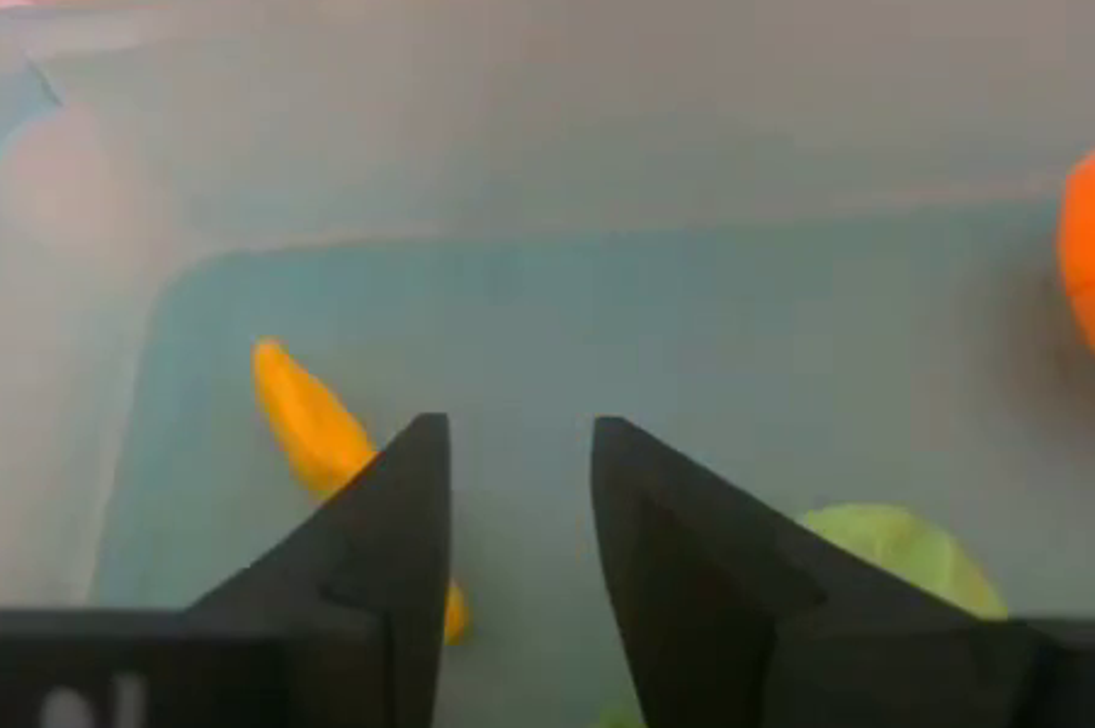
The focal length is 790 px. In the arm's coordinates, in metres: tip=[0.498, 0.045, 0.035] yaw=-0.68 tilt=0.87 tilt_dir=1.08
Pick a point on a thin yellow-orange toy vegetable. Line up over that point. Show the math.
Thin yellow-orange toy vegetable: pixel (324, 438)
Where the gripper would land: (546, 542)
Offset right in the picture ≈ -0.040 m
Offset up in the picture ≈ 0.018 m
Picture right, in the arm's axes = (cos(yaw), sin(yaw)) = (cos(-0.68), sin(-0.68)) = (0.778, -0.629)
Picture up, in the arm's axes = (-sin(yaw), cos(yaw)) = (0.629, 0.778)
Move = offset right · picture right + offset up · picture up = -0.040 · (0.778, -0.629) + 0.018 · (0.629, 0.778) = (-0.020, 0.039) m
New position = tip + move = (0.498, 0.045) + (-0.020, 0.039) = (0.478, 0.084) m
Length of the move = √((-0.020)² + 0.039²) = 0.044 m
Lined up before moving (within 0.02 m)? 0.044 ≥ 0.02, so no
